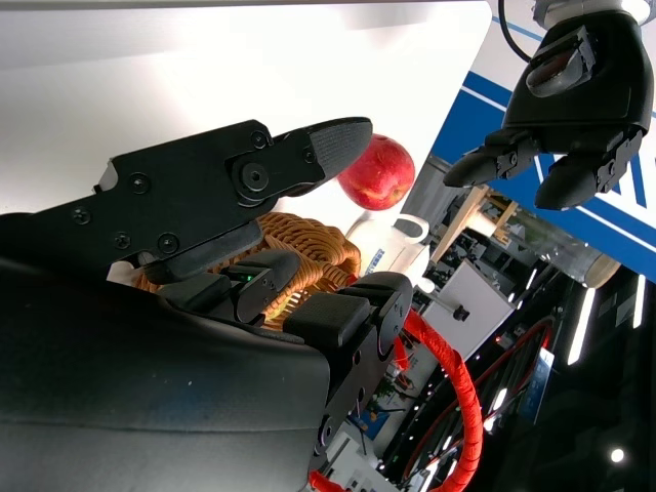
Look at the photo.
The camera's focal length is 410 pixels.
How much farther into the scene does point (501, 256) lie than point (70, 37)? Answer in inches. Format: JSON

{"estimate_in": 223.8}

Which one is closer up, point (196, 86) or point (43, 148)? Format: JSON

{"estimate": "point (43, 148)"}

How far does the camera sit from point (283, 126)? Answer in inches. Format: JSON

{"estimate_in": 11.9}

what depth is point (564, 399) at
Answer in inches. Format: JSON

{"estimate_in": 162.6}

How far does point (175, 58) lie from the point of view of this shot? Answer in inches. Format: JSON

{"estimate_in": 7.7}

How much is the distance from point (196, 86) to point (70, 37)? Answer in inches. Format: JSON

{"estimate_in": 2.7}

